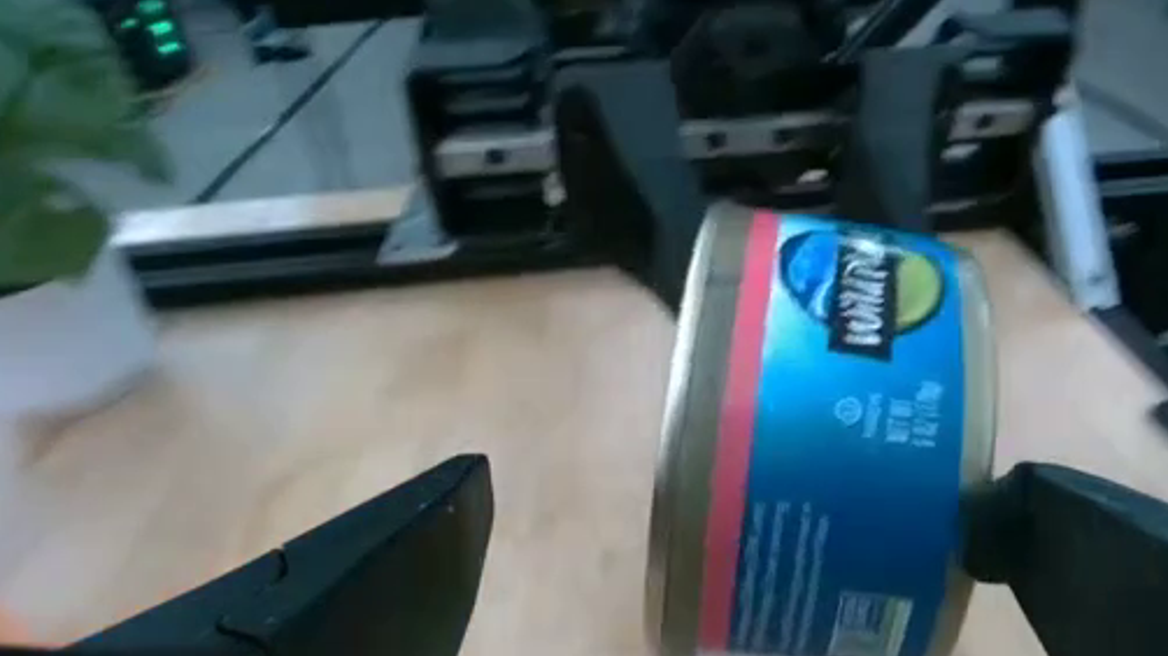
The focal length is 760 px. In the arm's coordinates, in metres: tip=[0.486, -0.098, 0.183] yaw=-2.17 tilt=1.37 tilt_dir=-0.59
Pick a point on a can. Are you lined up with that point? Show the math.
Can: pixel (829, 429)
Spot straight below the gripper: (736, 473)
Gap right in the picture: about 0.012 m
Gap up in the picture: about -0.005 m (measured in the arm's xy plane; from this camera angle, the point appears above the landing spot)
Picture right, in the arm's axes = (cos(yaw), sin(yaw)) = (cos(-2.17), sin(-2.17)) = (-0.564, -0.826)
Picture up, in the arm's axes = (-sin(yaw), cos(yaw)) = (0.826, -0.564)
Move = gap right * picture right + gap up * picture up = 0.012 * (-0.564, -0.826) + (-0.005) * (0.826, -0.564) = (-0.011, -0.007) m
Target = tip + move = (0.486, -0.098) + (-0.011, -0.007) = (0.475, -0.105) m
Length of the move = sqrt((-0.011)^2 + (-0.007)^2) = 0.013 m
Lined up (within 0.02 m)? 0.013 < 0.02, so yes
